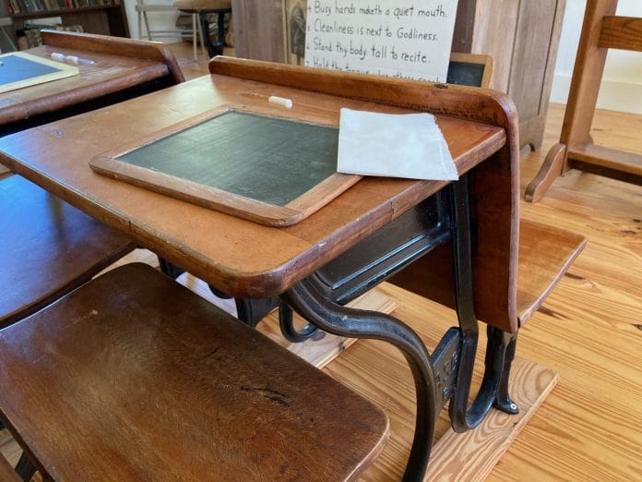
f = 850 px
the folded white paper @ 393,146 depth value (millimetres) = 914
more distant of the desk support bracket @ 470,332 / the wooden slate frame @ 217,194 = desk support bracket
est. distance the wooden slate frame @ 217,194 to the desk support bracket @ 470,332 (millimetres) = 500
